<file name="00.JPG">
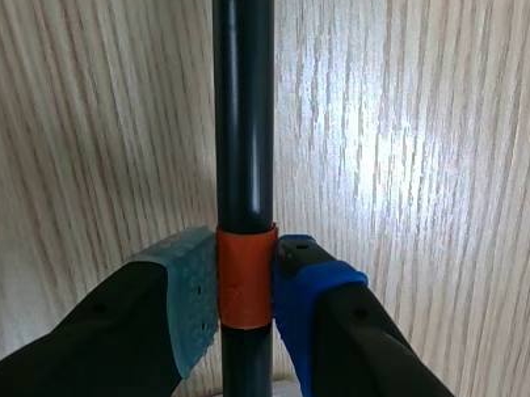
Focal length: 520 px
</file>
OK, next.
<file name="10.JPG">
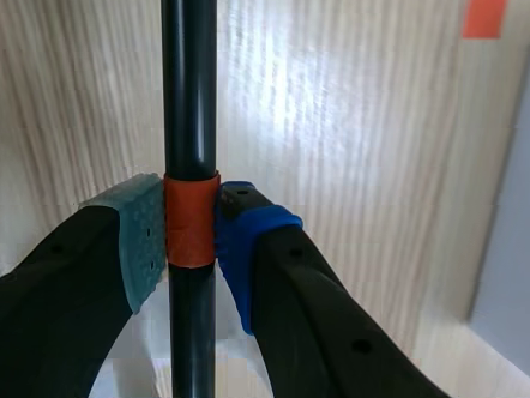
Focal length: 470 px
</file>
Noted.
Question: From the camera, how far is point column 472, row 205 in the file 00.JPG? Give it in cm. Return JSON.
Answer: {"answer_cm": 15.3}

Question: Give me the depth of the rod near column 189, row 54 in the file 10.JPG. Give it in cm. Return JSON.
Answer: {"answer_cm": 9.3}

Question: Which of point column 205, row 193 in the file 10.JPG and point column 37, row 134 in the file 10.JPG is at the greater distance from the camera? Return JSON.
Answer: {"answer": "point column 37, row 134 in the file 10.JPG"}

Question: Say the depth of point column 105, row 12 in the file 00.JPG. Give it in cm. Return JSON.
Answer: {"answer_cm": 11.3}

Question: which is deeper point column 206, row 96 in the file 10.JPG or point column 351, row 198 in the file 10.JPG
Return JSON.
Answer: {"answer": "point column 351, row 198 in the file 10.JPG"}

